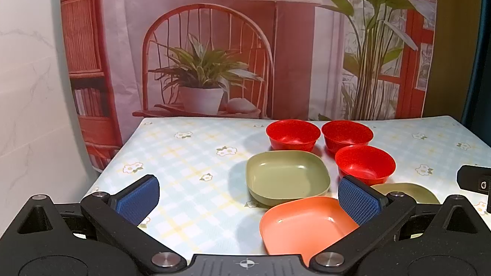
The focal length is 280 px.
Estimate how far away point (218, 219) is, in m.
0.409
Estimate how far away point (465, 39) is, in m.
0.712
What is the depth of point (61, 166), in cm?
97.2
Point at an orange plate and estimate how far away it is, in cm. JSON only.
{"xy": [303, 227], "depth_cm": 38.3}
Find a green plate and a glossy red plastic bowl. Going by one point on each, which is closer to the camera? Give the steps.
Green plate: pixel (278, 176), depth ≈ 50.4 cm
Glossy red plastic bowl: pixel (357, 135), depth ≈ 59.9 cm
Depths: 50.4 < 59.9
Answer: green plate
